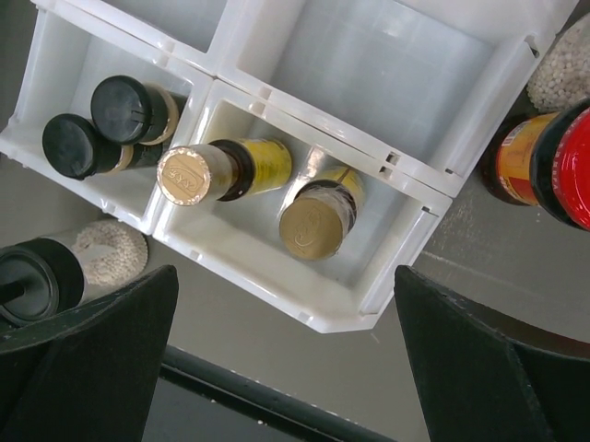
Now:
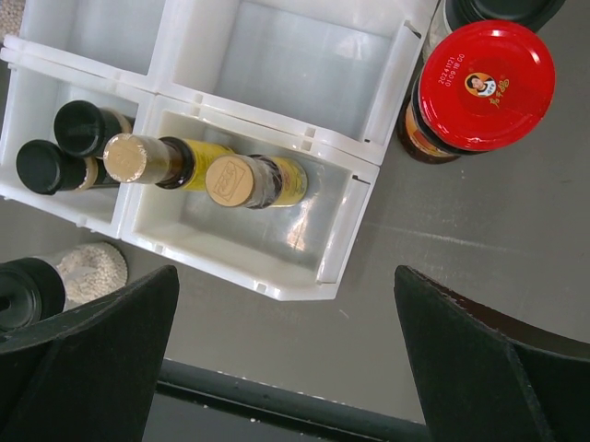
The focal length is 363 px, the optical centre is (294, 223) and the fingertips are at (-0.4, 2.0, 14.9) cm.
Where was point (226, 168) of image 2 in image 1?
[309, 215]
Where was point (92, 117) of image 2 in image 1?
[138, 100]
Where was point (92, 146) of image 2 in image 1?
[134, 134]
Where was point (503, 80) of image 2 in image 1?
out of view
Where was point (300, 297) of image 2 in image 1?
[341, 329]
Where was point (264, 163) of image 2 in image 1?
[341, 196]
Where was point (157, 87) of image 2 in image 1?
[217, 69]
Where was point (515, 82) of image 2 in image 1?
out of view
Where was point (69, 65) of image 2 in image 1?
[111, 23]
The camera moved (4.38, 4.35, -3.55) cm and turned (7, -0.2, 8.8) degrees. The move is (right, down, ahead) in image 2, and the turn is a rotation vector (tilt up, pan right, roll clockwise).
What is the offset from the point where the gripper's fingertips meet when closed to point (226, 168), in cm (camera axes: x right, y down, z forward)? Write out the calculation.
Match in image 1: (309, 215)
Lens distortion: small
Corrected for the turn = (309, 215) rotated by (-7, 0.2, -8.8) degrees = (312, 257)
Parallax in y = 257 − 168 = 89 px
Pixels from centre = 257 − 223 = 34 px
Depth = (focal length × move down − pixels from centre × move ahead) / parallax = (363 × 4.35 − 34 × (-3.55)) / 89 = (1579.05 − (-120.7)) / 89 = 1699.75 / 89 = 19.1 cm
Right of the camera = (x − centre x) × depth / focal length = (226 − 294) × 19.1 / 363 = -3.6 cm
Down from the camera = (y − centre y) × depth / focal length = (168 − 223) × 19.1 / 363 = -2.9 cm
Offset = (right, down, depth) − fingertips = (-3.6, -2.9, 19.1) − (-0.4, 2.0, 14.9) = (-3.2, -4.9, 4.2) cm
Between the fingers? no
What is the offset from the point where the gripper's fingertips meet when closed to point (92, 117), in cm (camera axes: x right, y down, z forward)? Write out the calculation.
Match in image 1: (138, 100)
Lens distortion: small
Corrected for the turn = (138, 100) rotated by (-7, 0.2, -8.8) degrees = (131, 172)
Parallax in y = 172 − 117 = 55 px
Pixels from centre = 172 − 223 = -51 px
Depth = (focal length × move down − pixels from centre × move ahead) / parallax = (363 × 4.35 − (-51) × (-3.55)) / 55 = (1579.05 − 181.05) / 55 = 1398 / 55 = 25.4 cm
Right of the camera ≈ -14.3 cm
Down from the camera ≈ -7.6 cm
Offset = (right, down, depth) − fingertips = (-14.3, -7.6, 25.4) − (-0.4, 2.0, 14.9) = (-13.9, -9.6, 10.5) cm
Between the fingers? no
